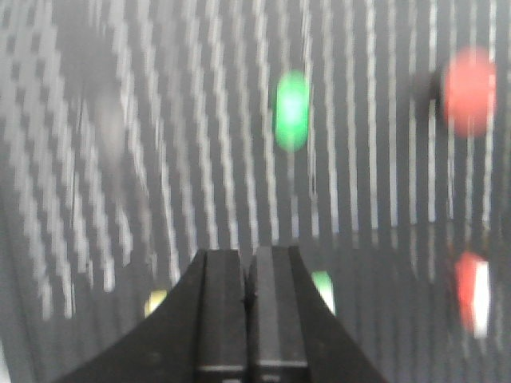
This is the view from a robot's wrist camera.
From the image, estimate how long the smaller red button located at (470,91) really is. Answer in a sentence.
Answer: The true length of the smaller red button located at (470,91), not its pixel size, is 6.5 cm.
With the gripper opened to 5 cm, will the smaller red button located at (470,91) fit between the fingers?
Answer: Yes
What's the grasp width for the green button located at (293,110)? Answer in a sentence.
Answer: From the image, the width of the green button located at (293,110) is estimated at 2.4 cm.
